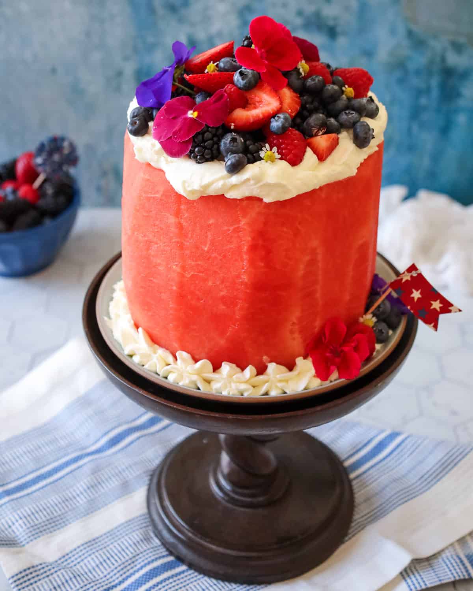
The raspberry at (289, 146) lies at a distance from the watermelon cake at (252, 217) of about 4.5 cm.
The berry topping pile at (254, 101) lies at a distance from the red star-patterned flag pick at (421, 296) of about 16.4 cm.
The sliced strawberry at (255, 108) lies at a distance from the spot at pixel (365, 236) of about 10.8 cm.
